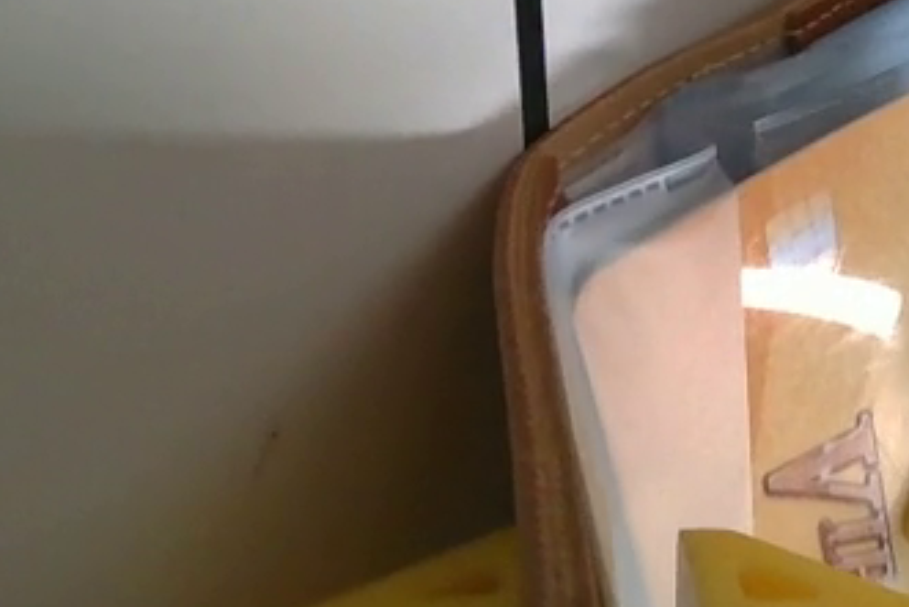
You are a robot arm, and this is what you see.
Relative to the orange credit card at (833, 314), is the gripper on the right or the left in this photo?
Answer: left
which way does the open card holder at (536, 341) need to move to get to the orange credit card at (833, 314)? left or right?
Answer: right
